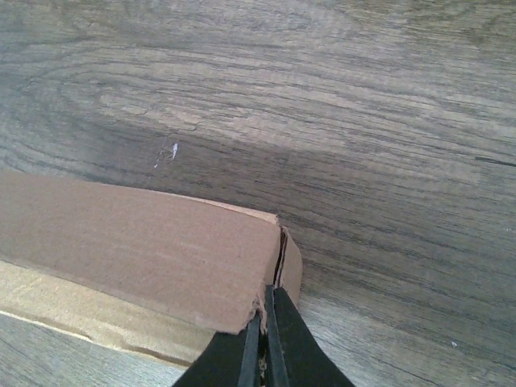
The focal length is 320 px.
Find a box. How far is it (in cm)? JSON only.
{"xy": [143, 272], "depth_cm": 8.0}
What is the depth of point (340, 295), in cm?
17.9
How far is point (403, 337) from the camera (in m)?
0.17
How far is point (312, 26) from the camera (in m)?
0.22
